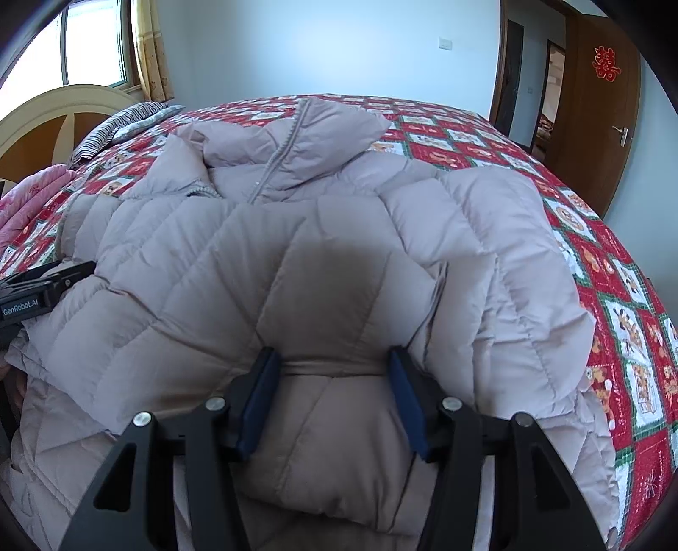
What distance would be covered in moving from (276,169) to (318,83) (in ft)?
6.449

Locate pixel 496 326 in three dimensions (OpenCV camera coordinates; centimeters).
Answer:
(7.2, 1.6, 9.5)

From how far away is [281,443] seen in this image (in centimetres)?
8.4

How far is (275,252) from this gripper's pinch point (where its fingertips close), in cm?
6.3

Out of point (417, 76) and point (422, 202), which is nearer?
point (422, 202)

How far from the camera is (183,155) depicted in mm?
206

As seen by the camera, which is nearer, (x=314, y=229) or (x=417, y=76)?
(x=314, y=229)

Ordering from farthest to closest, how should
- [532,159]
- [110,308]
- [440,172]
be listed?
[532,159], [440,172], [110,308]

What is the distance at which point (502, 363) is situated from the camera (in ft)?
0.284

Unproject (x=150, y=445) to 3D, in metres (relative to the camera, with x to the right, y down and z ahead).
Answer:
(-0.049, 0.043, 0.048)

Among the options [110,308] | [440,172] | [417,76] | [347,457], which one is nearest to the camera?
[347,457]

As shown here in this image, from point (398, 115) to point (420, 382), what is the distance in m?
0.680

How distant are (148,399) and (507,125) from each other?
13.800ft

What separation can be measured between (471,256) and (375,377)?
0.076 meters

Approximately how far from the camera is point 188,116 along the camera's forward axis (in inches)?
33.95

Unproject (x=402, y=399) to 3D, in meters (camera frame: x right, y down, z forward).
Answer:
(0.026, 0.040, 0.086)

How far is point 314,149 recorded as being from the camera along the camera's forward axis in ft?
0.629

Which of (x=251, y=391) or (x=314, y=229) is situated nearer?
(x=251, y=391)

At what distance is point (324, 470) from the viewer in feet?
0.255

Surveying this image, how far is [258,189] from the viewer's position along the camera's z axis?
0.204 meters

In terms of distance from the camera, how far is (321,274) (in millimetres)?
121

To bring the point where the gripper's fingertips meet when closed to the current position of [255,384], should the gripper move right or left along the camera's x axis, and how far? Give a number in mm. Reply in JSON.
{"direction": "left", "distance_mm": 27}

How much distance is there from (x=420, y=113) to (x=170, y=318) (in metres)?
0.784

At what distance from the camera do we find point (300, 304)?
11.5cm

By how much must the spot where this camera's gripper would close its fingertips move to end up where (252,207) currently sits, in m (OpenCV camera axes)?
(-0.051, -0.088, 0.024)

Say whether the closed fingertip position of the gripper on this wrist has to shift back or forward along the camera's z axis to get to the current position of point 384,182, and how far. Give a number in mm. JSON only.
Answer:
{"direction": "forward", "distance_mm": 84}

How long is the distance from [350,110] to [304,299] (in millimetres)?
176
